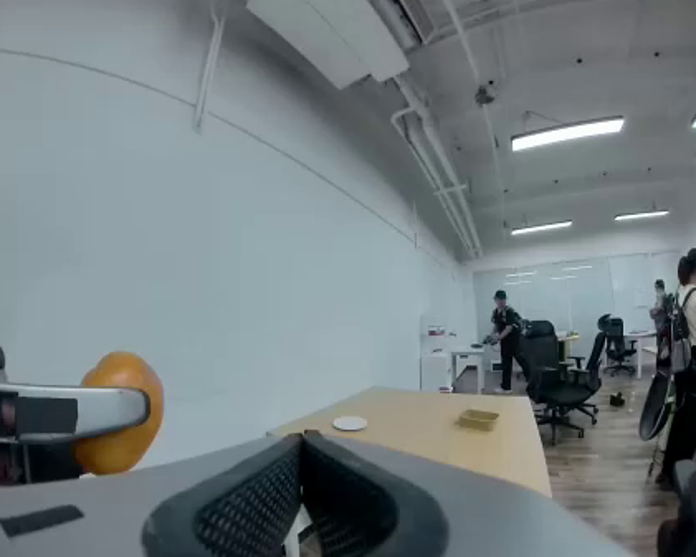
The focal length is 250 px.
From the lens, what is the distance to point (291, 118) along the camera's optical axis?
1.33 metres

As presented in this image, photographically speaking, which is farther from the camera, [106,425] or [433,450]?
[433,450]

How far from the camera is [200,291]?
76.1 centimetres

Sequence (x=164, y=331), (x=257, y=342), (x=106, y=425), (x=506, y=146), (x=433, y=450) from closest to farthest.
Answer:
(x=106, y=425), (x=164, y=331), (x=433, y=450), (x=257, y=342), (x=506, y=146)

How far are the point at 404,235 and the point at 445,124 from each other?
1610mm

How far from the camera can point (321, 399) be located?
1.21m

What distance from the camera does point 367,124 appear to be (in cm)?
232.5

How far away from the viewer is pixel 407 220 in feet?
9.13

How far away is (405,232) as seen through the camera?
104.73 inches

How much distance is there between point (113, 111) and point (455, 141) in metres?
3.70

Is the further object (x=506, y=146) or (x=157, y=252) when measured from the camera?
(x=506, y=146)

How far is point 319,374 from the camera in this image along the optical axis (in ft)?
4.02

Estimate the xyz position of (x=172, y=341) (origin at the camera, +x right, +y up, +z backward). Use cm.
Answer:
(-54.5, -18.9, -64.5)

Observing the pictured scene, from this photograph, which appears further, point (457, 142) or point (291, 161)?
point (457, 142)

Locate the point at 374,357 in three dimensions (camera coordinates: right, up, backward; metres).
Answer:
(0.199, -0.566, -1.745)

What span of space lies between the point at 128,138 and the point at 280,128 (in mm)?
810

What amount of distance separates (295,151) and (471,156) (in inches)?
129.12

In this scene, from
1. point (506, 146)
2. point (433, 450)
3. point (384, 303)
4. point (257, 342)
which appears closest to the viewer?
point (433, 450)

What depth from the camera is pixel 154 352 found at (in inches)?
23.20

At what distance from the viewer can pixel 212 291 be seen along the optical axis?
799 mm

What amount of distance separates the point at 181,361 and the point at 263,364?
0.35 metres

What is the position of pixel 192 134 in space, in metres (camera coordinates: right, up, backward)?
(-0.572, 0.576, -0.791)

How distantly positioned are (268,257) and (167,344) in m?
0.56
